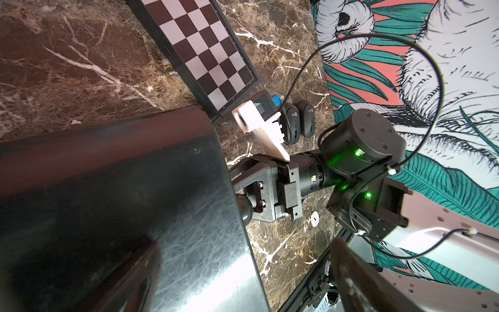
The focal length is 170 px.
Is the chessboard near <199, 48> still farther away than 50 centimetres along the line the tool tip is pointing? Write 1 for yes and 0 for no.
0
Check: the chessboard near <199, 48> lies to the left of the end effector? Write 1 for yes and 0 for no.
1
What is the up/down distance the TCP must travel in the tool frame to align with the chessboard near <199, 48>? Round it. Spell it out.
Up by ten centimetres.
